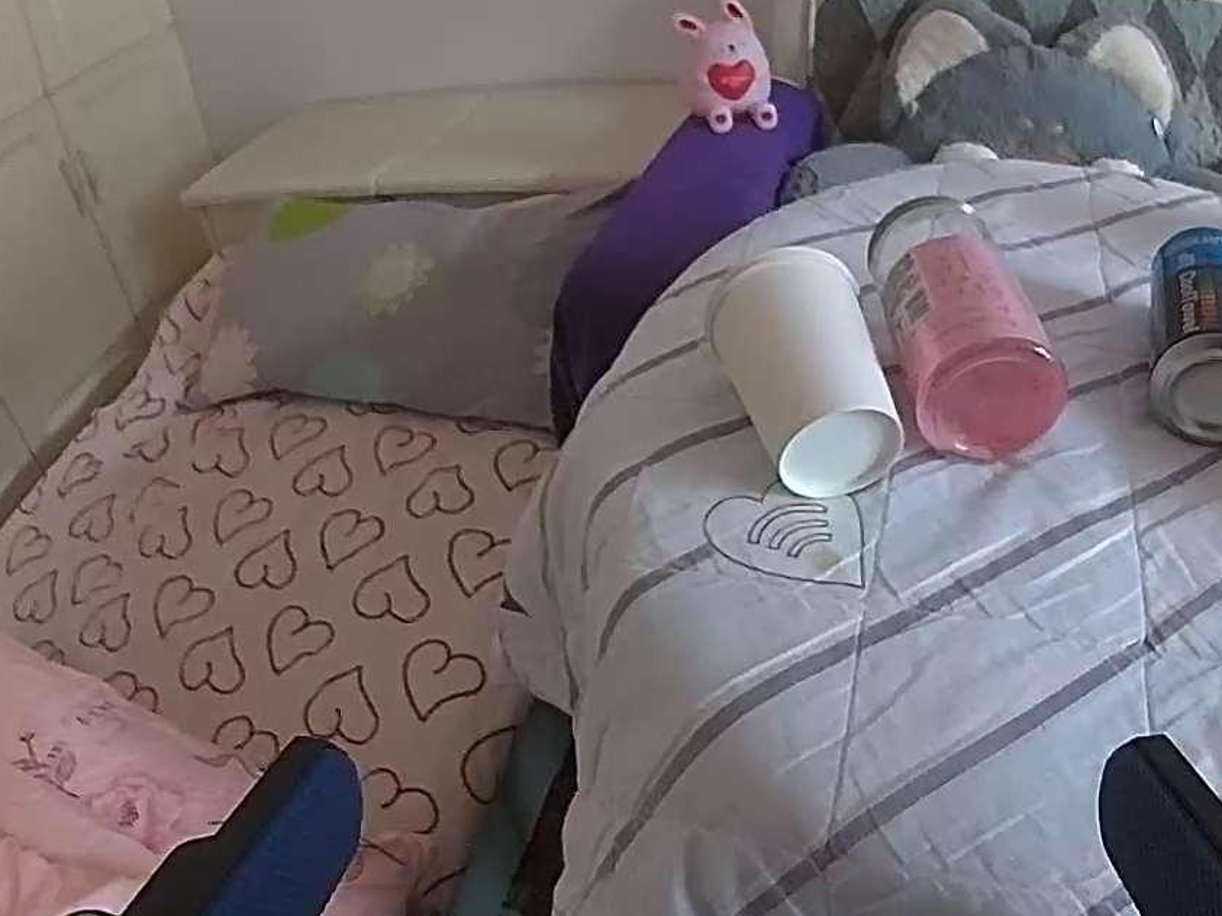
The direct distance between the pink rabbit toy @ <731, 78> and the heart-print mattress @ <264, 570> works out to 80 cm.
Of the pink rabbit toy @ <731, 78> and the striped quilt @ <835, 877>, the more remote from the camera is the pink rabbit toy.
The distance from the white paper cup @ <787, 334> to the striped quilt @ <835, 877> is 21 cm.
To fit around the white paper cup @ <787, 334>, the fingers should spread 6 cm.
Looking through the camera, the white paper cup @ <787, 334> is about 36 cm away.
